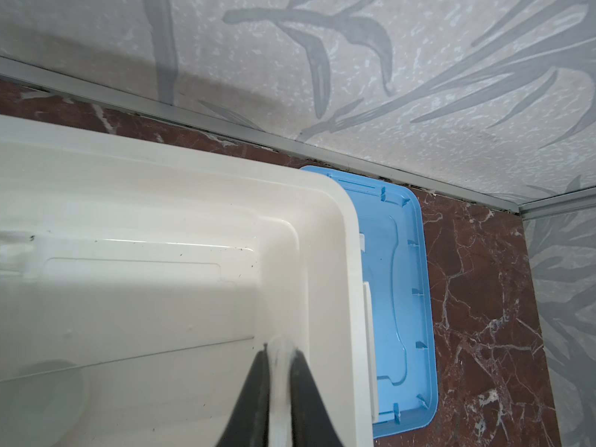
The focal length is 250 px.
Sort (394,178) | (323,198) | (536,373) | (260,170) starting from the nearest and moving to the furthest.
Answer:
(260,170)
(323,198)
(394,178)
(536,373)

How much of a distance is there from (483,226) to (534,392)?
301 mm

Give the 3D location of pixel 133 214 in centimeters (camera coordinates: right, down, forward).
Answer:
(-15.6, -0.8, 22.6)

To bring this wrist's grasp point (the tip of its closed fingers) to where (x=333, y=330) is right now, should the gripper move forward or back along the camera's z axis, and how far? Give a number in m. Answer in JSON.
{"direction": "forward", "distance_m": 0.095}

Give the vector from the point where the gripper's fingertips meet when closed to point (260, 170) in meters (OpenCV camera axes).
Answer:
(-0.017, -0.084, 0.072)

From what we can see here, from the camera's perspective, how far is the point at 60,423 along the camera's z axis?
20.2cm

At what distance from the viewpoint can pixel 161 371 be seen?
25.6cm

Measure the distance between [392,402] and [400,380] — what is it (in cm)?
3.2

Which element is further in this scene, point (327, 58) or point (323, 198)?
point (327, 58)

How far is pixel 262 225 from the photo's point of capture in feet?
0.837

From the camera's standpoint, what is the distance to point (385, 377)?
36.9cm

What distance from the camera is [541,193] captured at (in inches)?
23.24

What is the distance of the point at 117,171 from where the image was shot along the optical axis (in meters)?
0.146

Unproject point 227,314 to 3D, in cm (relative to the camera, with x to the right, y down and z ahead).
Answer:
(-8.6, 10.2, 29.4)

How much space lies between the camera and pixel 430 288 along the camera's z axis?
0.449 metres

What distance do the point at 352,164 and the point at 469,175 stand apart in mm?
264

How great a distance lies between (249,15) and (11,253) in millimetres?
315

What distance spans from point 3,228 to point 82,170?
180mm

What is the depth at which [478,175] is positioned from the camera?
0.530 m

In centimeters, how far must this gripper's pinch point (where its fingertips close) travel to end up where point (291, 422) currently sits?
2.4

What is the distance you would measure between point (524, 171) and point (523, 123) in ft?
0.587

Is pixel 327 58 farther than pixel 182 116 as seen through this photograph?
No

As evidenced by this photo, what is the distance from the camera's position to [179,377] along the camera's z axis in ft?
0.858

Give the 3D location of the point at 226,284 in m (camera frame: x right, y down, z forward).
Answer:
(-0.088, 0.070, 0.301)

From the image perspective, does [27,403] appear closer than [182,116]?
Yes

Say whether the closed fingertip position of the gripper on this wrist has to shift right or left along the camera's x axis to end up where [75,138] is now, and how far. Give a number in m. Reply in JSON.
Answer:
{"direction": "left", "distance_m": 0.113}

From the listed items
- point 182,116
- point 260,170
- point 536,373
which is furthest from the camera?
point 536,373
